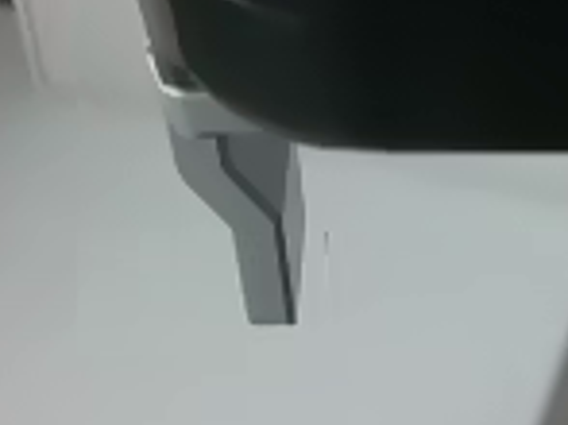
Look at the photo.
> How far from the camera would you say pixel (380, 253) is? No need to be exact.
around 150 centimetres
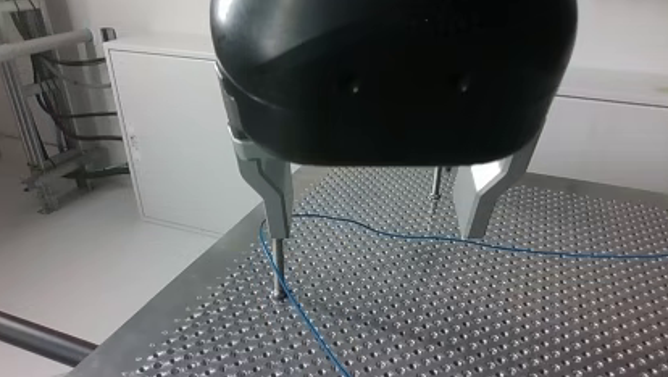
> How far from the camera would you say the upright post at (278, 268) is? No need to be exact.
around 54 centimetres
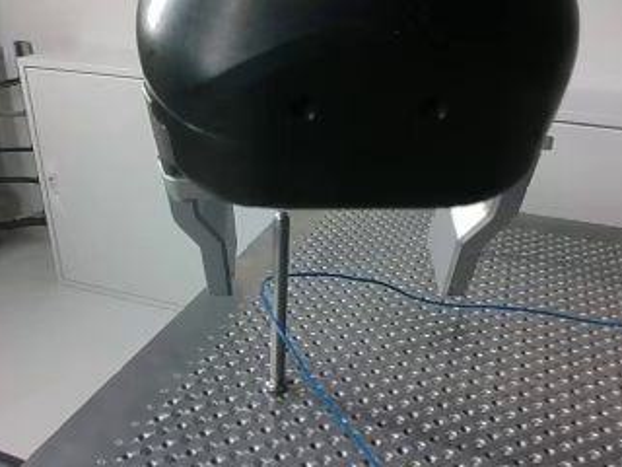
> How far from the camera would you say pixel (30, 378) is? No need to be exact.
around 147 centimetres
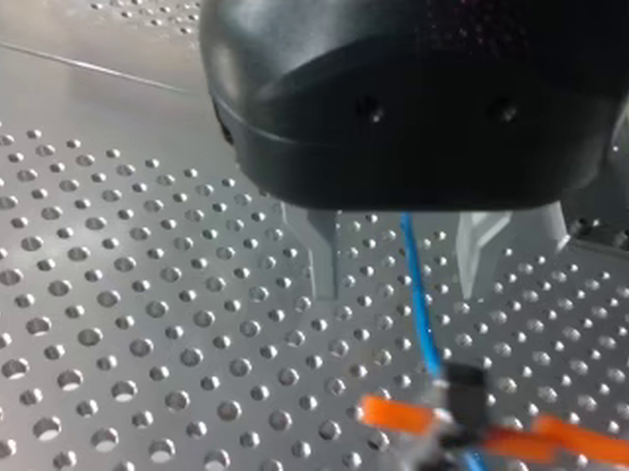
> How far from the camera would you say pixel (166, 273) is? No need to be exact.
around 28 centimetres
